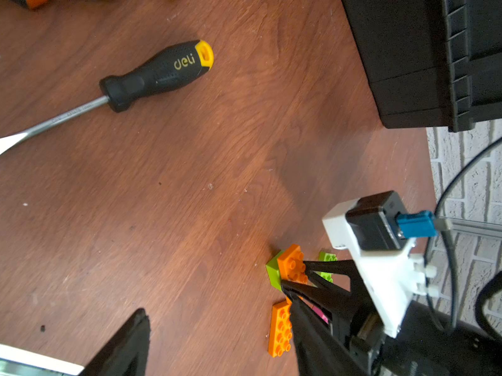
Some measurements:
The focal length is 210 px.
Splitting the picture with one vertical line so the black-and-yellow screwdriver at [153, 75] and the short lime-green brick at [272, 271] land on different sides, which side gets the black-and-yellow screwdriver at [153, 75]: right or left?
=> left
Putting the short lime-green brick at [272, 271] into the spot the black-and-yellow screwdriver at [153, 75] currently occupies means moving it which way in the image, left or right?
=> left
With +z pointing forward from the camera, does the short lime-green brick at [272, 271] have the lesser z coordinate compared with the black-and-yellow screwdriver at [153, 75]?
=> no
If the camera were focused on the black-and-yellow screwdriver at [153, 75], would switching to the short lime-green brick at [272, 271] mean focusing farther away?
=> yes
